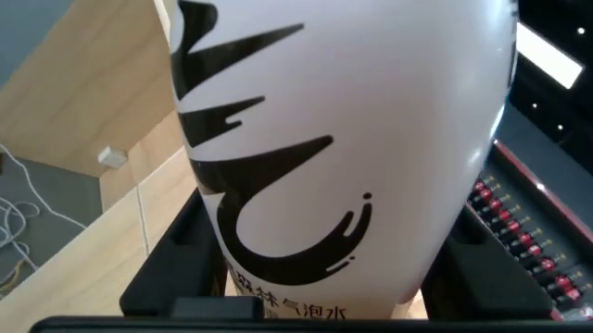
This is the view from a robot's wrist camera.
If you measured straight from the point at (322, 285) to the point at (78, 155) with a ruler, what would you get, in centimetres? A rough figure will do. 160
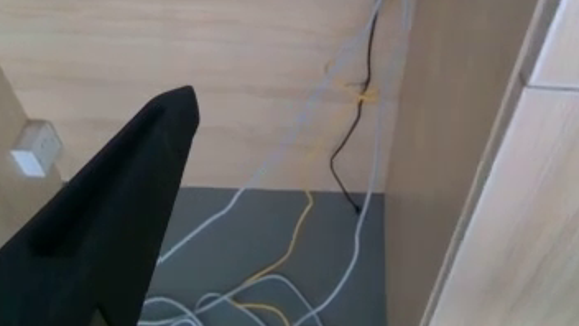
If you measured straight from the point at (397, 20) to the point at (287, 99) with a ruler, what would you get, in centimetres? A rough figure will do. 29
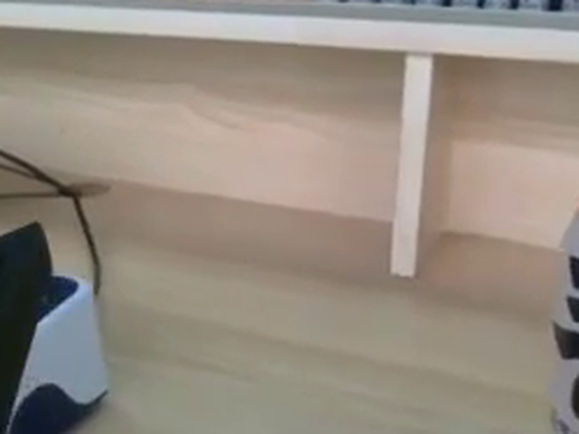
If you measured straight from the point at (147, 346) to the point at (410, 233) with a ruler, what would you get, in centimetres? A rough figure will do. 21
